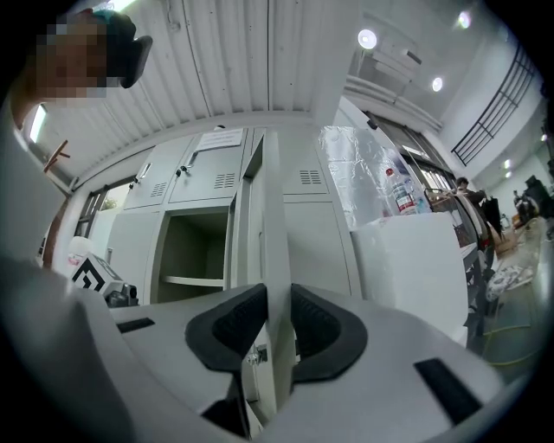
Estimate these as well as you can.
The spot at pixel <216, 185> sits 0.409 meters from the camera.
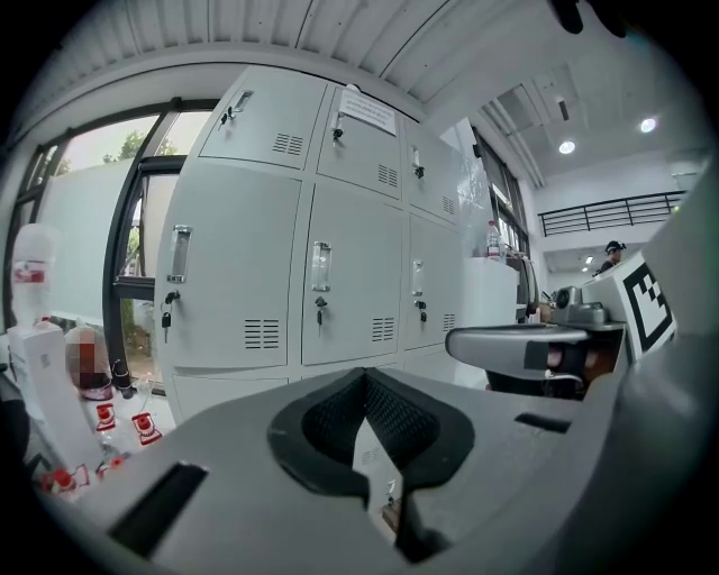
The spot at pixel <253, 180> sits 0.296 meters from the camera.
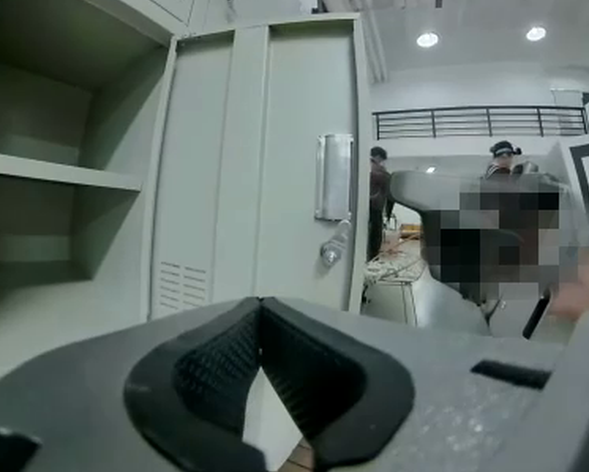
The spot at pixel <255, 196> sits 0.256 meters from the camera.
